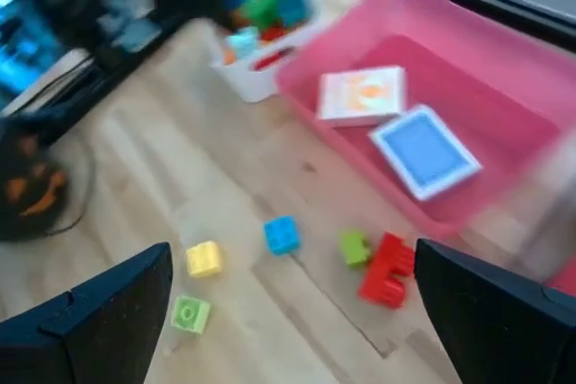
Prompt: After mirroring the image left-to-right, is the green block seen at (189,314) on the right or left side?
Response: right

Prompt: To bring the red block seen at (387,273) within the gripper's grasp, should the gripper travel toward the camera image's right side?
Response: yes

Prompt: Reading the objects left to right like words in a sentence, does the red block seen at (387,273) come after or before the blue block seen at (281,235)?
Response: after

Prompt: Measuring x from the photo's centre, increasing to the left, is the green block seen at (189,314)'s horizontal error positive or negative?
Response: positive

